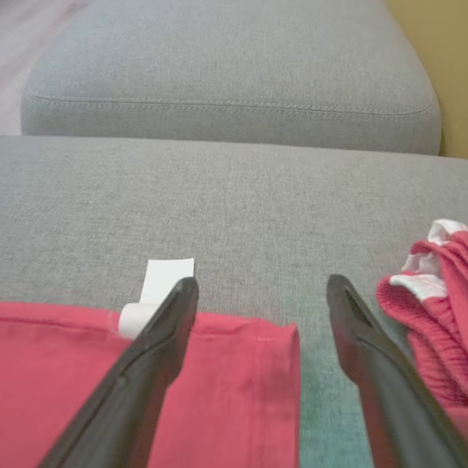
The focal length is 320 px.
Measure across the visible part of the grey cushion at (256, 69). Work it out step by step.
Actual span ≈ 49.6 cm
Opposite edges: (41, 59), (427, 78)
Span in pixels = √((427 - 41)² + (78 - 59)²) = 386 px
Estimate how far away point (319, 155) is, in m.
0.267
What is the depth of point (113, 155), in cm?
24.7
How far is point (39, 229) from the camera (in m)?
0.186
